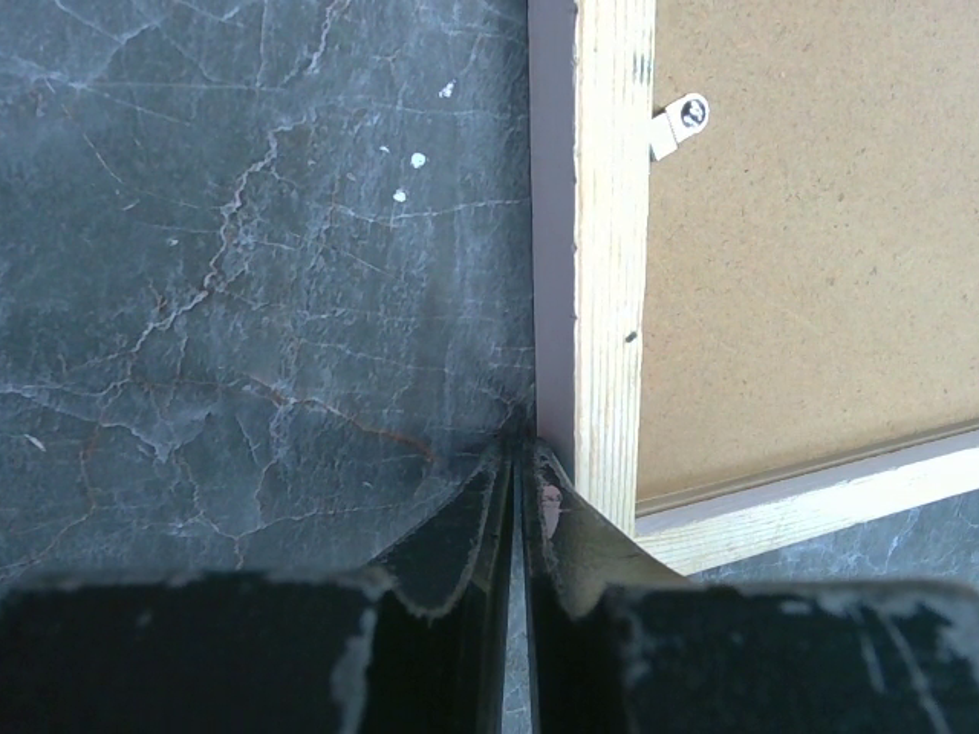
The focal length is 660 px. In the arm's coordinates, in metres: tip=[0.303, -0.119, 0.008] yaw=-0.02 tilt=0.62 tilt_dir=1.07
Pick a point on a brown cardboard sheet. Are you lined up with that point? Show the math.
Brown cardboard sheet: pixel (906, 225)
Where the gripper would land if lowered straight down: (511, 448)
Offset right in the image ≈ 0.105 m
Offset up in the image ≈ 0.045 m
Image right, in the arm's axes = (cos(yaw), sin(yaw)) = (cos(-0.02), sin(-0.02)) = (1.000, -0.020)
Image up, in the arm's axes = (-sin(yaw), cos(yaw)) = (0.020, 1.000)
Move = offset right × image right + offset up × image up = 0.105 × (1.000, -0.020) + 0.045 × (0.020, 1.000) = (0.106, 0.043) m
New position = tip + move = (0.303, -0.119) + (0.106, 0.043) = (0.409, -0.076) m
Length of the move = √(0.106² + 0.043²) = 0.114 m
Lined up (within 0.02 m)? 0.114 ≥ 0.02, so no
